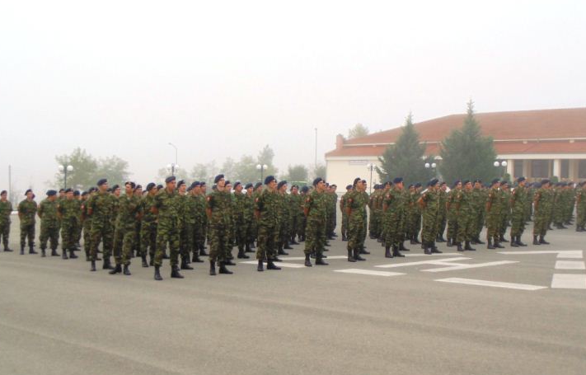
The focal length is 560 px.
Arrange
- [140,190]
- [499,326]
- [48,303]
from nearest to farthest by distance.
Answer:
1. [499,326]
2. [48,303]
3. [140,190]

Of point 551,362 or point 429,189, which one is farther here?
point 429,189

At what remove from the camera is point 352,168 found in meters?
72.1

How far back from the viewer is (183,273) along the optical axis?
1216 centimetres

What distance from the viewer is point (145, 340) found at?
6462 millimetres

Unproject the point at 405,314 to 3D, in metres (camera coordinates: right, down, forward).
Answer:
(1.56, 1.75, 7.71)

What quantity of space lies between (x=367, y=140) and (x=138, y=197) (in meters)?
63.9

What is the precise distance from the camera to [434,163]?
53.7 metres

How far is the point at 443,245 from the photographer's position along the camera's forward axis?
18.1 m

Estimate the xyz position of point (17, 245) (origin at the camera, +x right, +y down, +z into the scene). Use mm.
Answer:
(-9509, 1993, 19149)

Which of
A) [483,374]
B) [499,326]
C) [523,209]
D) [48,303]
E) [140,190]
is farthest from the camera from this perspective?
[523,209]

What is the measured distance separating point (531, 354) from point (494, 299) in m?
2.94

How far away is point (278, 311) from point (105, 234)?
6643mm

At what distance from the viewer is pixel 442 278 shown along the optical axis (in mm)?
10951

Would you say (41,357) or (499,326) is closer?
(41,357)

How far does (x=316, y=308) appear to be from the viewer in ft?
26.7

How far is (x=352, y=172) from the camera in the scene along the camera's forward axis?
72.1m

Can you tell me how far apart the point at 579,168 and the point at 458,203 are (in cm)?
4950

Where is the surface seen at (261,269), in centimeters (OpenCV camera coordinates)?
(-69, 180, 1229)

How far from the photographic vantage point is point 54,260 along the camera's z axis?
574 inches

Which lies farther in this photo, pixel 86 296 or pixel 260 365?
pixel 86 296

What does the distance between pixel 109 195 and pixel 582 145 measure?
55265 mm

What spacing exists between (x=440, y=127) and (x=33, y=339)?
69.2 m
